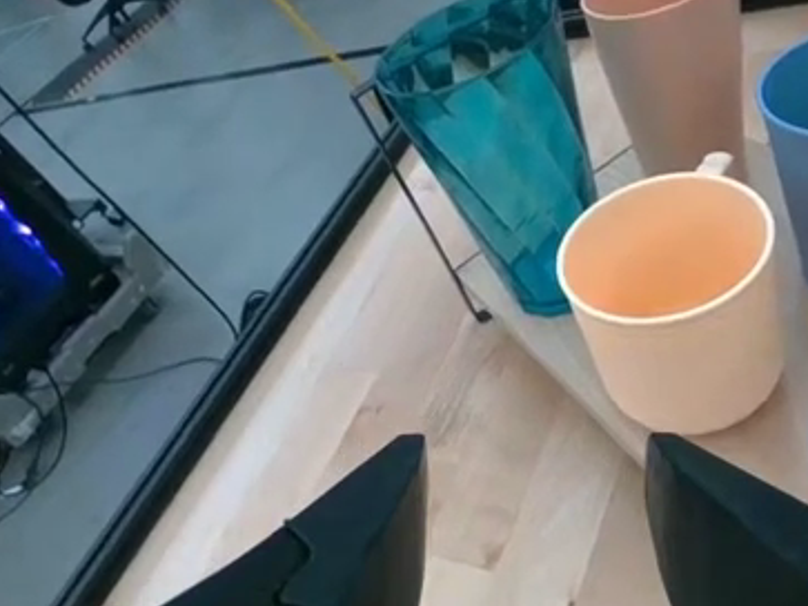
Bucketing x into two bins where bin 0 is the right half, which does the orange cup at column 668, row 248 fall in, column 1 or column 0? Column 0
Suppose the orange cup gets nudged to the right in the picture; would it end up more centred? No
